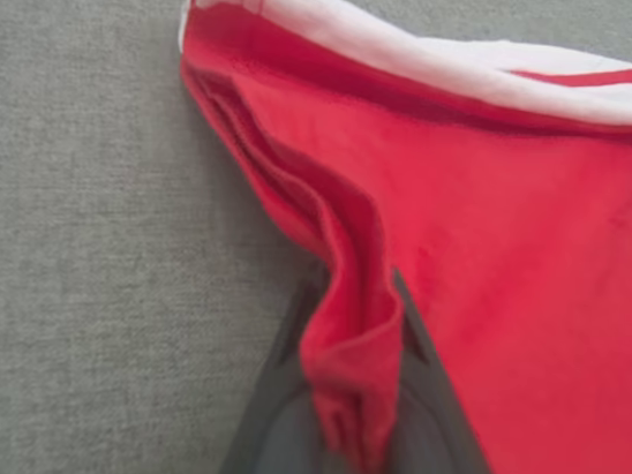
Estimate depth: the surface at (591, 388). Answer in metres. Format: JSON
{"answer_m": 0.13}

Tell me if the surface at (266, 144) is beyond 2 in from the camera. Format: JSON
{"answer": true}

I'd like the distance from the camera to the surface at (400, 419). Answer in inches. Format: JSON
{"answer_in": 3}

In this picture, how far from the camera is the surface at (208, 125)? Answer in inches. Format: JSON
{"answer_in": 6}

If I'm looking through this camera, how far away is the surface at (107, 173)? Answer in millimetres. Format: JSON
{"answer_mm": 139}

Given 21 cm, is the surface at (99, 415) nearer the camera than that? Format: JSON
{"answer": true}

